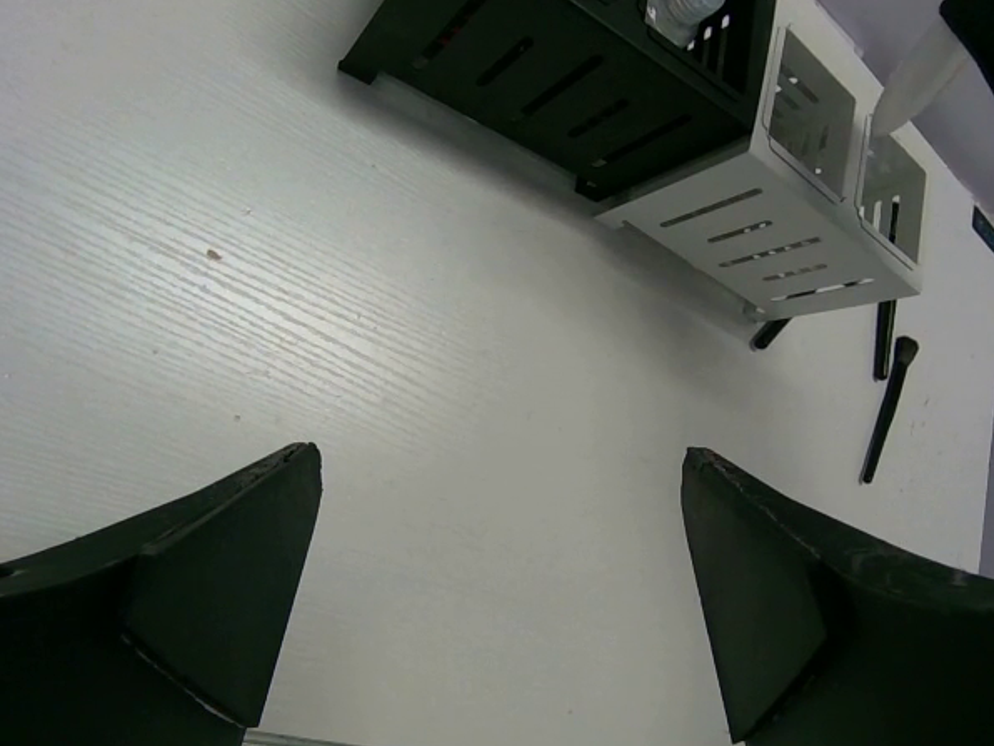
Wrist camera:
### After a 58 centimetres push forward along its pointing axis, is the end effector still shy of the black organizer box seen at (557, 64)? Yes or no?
no

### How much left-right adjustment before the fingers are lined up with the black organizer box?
right by 2.2 centimetres

